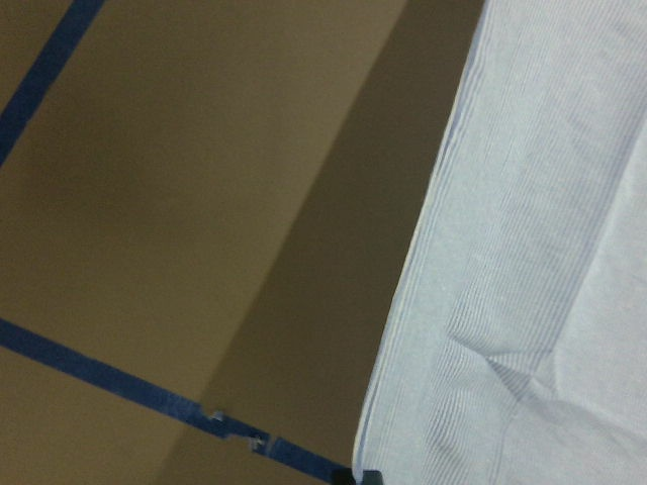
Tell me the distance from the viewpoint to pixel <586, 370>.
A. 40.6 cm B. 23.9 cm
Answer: B. 23.9 cm
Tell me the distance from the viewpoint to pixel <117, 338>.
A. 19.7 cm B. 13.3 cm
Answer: A. 19.7 cm
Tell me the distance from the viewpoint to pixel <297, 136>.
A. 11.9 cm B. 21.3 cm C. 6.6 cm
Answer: B. 21.3 cm
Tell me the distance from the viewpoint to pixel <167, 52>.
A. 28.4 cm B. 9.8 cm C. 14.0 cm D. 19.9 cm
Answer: D. 19.9 cm
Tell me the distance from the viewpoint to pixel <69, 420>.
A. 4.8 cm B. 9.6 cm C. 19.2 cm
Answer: C. 19.2 cm
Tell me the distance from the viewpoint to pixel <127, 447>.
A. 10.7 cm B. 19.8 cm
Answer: B. 19.8 cm
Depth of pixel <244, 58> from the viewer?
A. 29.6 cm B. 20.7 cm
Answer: B. 20.7 cm
